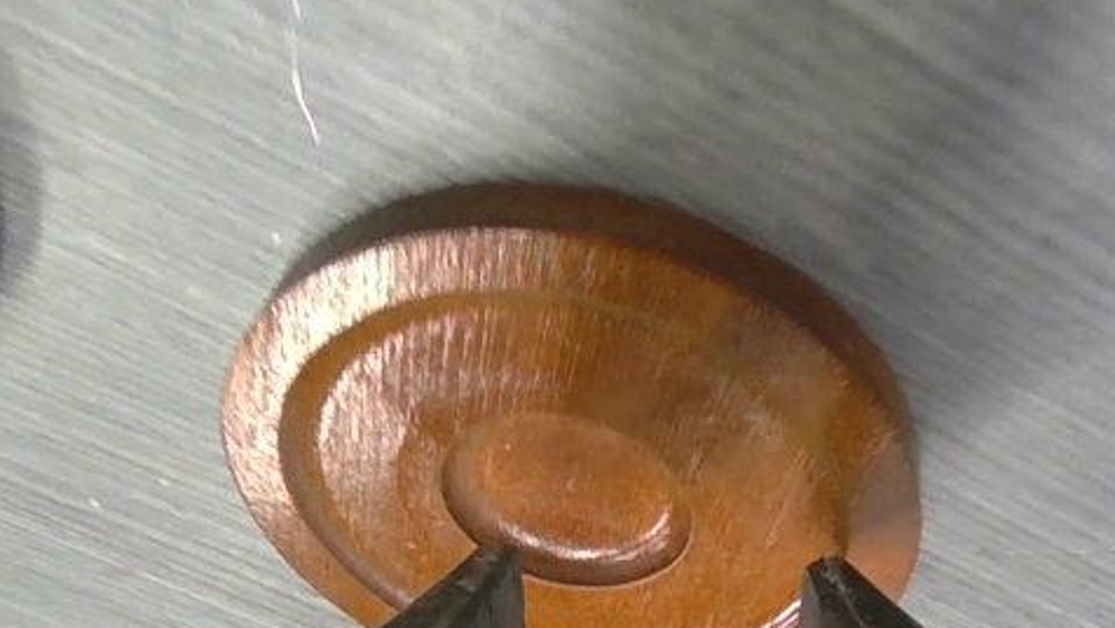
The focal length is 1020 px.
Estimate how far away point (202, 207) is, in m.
0.139
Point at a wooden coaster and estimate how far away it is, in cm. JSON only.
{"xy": [549, 378], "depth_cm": 14.3}
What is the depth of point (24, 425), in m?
0.178
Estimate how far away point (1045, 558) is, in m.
0.168
